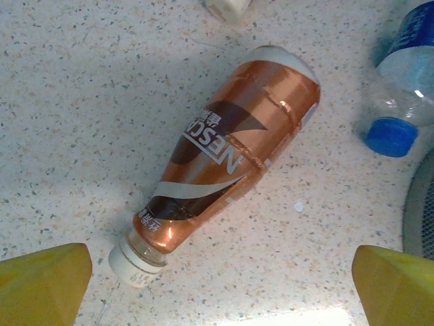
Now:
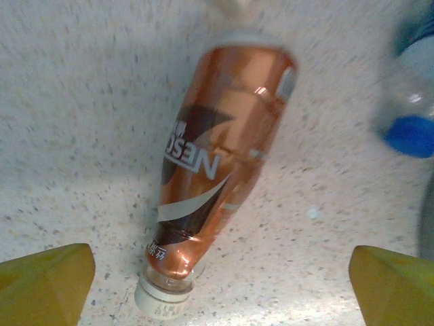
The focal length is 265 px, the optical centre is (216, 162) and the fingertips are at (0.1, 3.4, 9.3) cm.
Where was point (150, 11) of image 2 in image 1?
[152, 16]
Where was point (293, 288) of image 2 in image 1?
[280, 278]
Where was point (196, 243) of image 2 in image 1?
[190, 225]
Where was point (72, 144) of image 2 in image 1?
[74, 133]
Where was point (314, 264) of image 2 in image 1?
[300, 255]
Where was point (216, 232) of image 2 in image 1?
[209, 219]
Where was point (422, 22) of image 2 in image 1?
[398, 36]
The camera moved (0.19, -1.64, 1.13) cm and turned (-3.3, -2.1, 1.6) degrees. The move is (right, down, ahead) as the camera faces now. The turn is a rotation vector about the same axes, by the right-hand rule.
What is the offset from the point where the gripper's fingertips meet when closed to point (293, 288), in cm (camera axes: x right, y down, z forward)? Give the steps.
In image 1: (280, 278)
Lens distortion: small
Without the rotation = (280, 278) rotated by (3.3, 2.1, -1.6) degrees = (292, 259)
Shift in y = 259 - 288 = -29 px
Pixels from centre = 259 - 162 = 97 px
Depth = (focal length * move down - pixels from centre * move ahead) / shift = (265 * (-1.64) - 97 * 1.13) / (-29) = (-434.6 - 109.61) / (-29) = -544.21 / (-29) = 18.8 cm
Right of the camera = (x - centre x) * depth / focal length = (293 - 216) * 18.8 / 265 = 5.5 cm
Down from the camera = (y - centre y) * depth / focal length = (288 - 162) * 18.8 / 265 = 8.9 cm
From the fingertips = (right, down, depth) - fingertips = (5.5, 8.9, 18.8) - (0.1, 3.4, 9.3) = (5.4, 5.5, 9.5) cm
Would the fingertips close on that exact spot? no
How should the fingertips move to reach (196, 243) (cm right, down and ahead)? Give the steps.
In image 1: (190, 225)
Lens distortion: small
Without the rotation = (190, 225) rotated by (3.3, 2.1, -1.6) degrees = (202, 209)
Shift in y = 209 - 243 = -34 px
Pixels from centre = 209 - 162 = 47 px
Depth = (focal length * move down - pixels from centre * move ahead) / shift = (265 * (-1.64) - 47 * 1.13) / (-34) = (-434.6 - 53.11) / (-34) = -487.71 / (-34) = 14.3 cm
Right of the camera = (x - centre x) * depth / focal length = (196 - 216) * 14.3 / 265 = -1.1 cm
Down from the camera = (y - centre y) * depth / focal length = (243 - 162) * 14.3 / 265 = 4.4 cm
From the fingertips = (right, down, depth) - fingertips = (-1.1, 4.4, 14.3) - (0.1, 3.4, 9.3) = (-1.2, 1.0, 5.0) cm
Would the fingertips close on that exact spot? no
